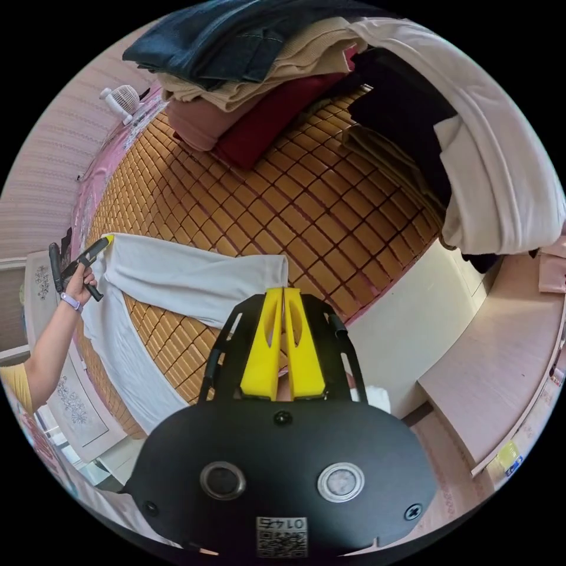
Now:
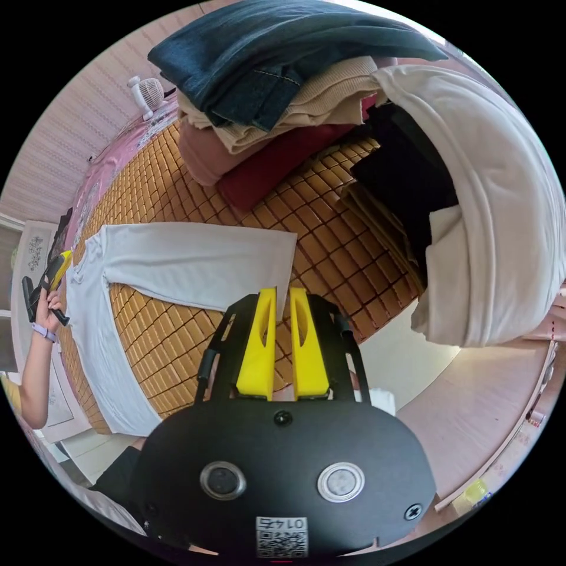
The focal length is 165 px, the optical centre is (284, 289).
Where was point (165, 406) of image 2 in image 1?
[193, 392]
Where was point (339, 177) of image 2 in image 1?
[337, 125]
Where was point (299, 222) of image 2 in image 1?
[304, 170]
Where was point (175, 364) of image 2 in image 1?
[198, 343]
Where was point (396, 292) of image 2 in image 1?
[416, 228]
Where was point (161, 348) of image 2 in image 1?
[181, 329]
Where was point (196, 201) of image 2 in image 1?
[195, 175]
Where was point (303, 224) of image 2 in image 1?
[310, 171]
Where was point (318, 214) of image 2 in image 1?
[322, 160]
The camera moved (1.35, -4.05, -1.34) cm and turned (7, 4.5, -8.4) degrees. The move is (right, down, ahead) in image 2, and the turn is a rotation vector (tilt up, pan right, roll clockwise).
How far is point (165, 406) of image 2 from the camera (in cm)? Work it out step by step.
Same point in image 1: (193, 392)
Lens distortion: too large to triangulate
Depth ≈ 26.8 cm
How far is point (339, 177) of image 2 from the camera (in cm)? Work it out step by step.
Same point in image 1: (337, 125)
Lens distortion: too large to triangulate
Depth ≈ 24.4 cm
